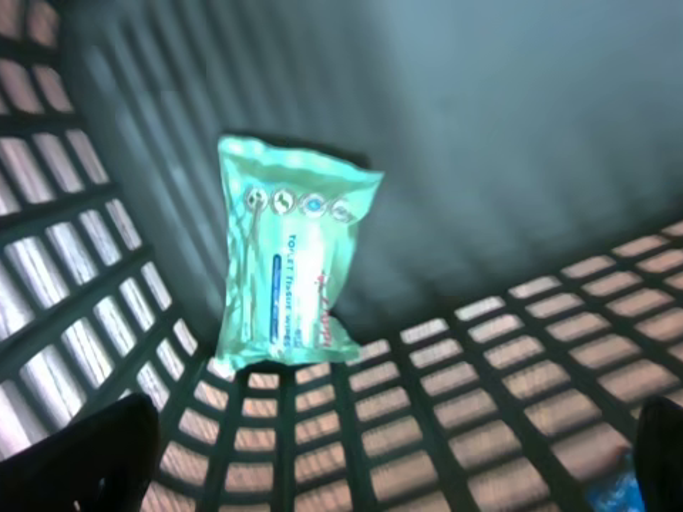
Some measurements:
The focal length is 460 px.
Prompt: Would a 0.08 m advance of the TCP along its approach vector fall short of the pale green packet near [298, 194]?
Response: Yes

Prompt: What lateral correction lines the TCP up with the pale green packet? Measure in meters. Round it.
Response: Left by 0.05 m

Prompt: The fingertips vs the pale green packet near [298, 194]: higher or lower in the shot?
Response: Lower

